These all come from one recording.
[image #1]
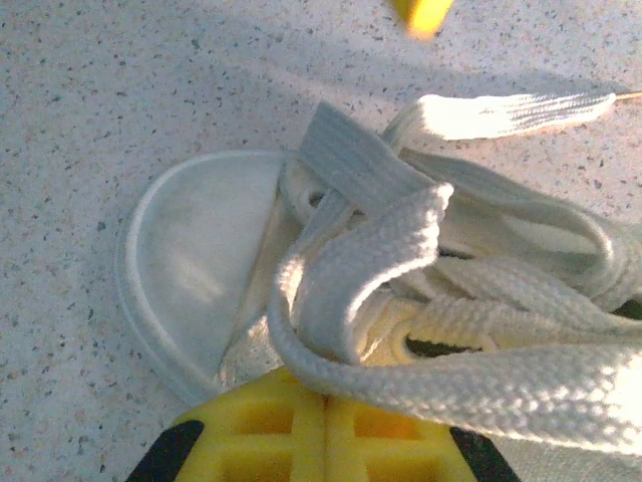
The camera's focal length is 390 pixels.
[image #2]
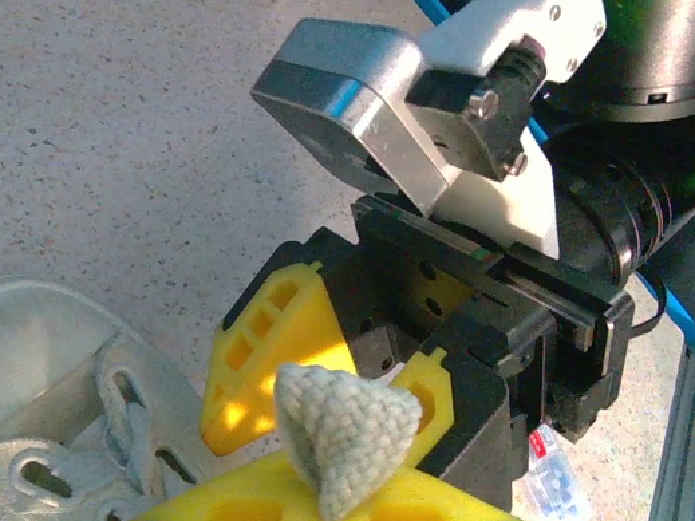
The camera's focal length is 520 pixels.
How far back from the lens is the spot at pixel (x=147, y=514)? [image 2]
about 65 mm
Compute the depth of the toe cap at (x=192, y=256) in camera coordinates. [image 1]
about 107 mm
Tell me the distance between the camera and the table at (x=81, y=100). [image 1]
about 191 mm
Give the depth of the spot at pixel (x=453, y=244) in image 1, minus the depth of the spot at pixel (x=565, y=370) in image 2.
-43 mm
